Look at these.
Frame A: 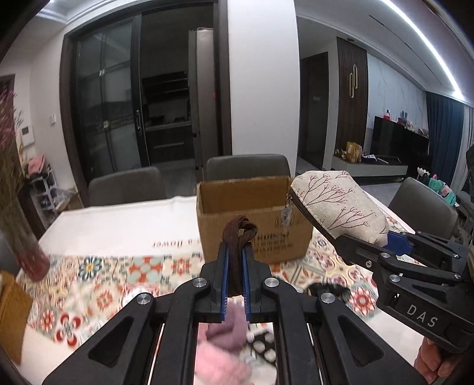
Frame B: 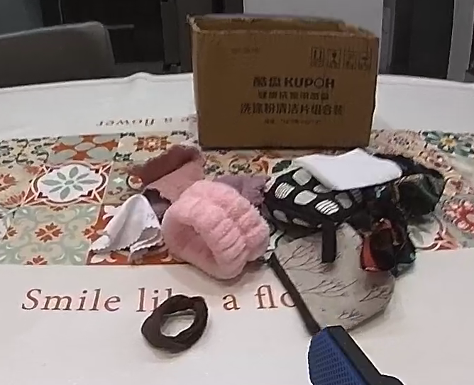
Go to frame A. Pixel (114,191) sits 25.5 in from the camera.
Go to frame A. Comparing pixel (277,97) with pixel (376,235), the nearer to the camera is pixel (376,235).
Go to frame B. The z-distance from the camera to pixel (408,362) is 11.2 in.
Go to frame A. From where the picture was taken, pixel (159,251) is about 17.0 in away.
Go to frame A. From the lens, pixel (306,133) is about 131.4 in away.
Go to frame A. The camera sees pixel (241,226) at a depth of 4.7 in.
